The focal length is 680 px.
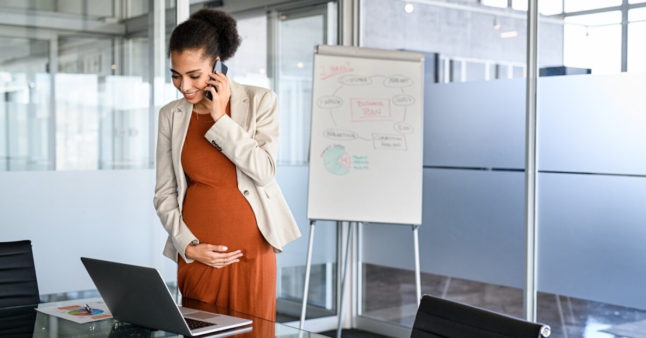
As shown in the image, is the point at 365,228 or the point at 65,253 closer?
the point at 65,253

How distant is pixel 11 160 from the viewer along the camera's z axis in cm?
361

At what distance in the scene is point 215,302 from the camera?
2223 mm

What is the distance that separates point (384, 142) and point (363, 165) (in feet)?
0.61

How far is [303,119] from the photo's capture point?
483 cm

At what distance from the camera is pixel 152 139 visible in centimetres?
409

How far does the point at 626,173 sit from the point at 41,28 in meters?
3.13

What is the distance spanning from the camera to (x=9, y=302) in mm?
2561

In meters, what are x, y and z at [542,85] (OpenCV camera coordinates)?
(1.19, -0.45, 3.71)

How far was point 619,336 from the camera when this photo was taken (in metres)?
3.39

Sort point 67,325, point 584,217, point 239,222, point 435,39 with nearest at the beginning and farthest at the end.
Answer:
point 67,325 < point 239,222 < point 584,217 < point 435,39

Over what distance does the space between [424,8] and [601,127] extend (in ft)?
4.86

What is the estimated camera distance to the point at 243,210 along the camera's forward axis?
2.27 m

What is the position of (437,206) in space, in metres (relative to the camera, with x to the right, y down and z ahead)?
(0.73, 0.24, 4.36)

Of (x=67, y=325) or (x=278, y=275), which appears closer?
(x=67, y=325)

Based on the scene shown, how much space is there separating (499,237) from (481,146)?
549 mm

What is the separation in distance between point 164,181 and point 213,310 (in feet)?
1.78

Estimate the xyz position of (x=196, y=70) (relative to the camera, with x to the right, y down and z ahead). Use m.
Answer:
(-0.41, -0.32, 2.21)

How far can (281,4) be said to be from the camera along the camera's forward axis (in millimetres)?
4746

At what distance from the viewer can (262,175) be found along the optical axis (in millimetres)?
2221

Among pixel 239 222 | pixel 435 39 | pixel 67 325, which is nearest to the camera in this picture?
pixel 67 325

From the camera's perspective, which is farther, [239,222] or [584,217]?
[584,217]

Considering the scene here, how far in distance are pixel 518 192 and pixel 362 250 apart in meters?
1.41
